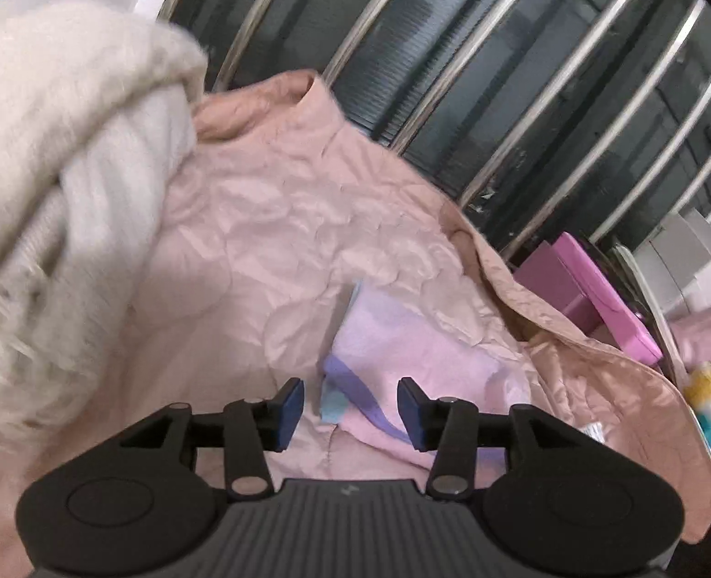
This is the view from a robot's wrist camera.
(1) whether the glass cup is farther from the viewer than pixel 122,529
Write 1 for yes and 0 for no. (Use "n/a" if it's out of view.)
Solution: n/a
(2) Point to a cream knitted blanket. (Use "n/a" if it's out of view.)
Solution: 67,173
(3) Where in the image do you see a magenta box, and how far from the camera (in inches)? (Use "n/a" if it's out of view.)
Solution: 595,292, 16.1 inches
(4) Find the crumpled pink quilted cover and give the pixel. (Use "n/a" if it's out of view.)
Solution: 260,228
